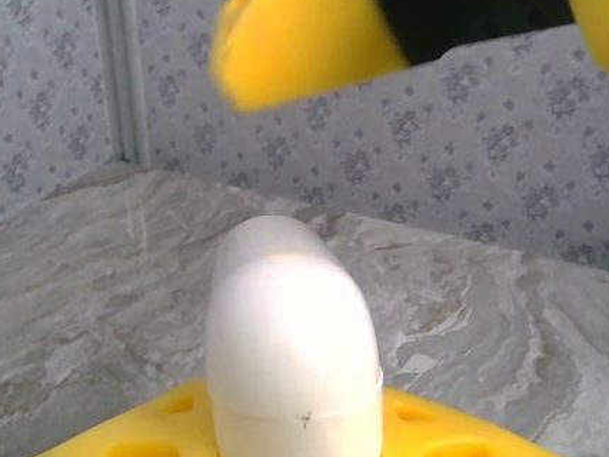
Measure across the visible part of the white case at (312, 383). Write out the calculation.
Actual span ≈ 2.0 cm
Endpoints: (208, 383), (382, 383)
Apparent span = 382 - 208 = 174 px
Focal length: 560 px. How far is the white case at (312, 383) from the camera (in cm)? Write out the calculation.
Depth = focal length * actual span / apparent span = 560 * 2.0 / 174 = 6.4 cm
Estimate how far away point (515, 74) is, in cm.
62.5
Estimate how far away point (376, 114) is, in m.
0.710
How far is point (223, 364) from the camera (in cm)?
6.4
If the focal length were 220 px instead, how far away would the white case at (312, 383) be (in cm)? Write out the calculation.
Depth = focal length * actual span / apparent span = 220 * 2.0 / 174 = 2.5 cm
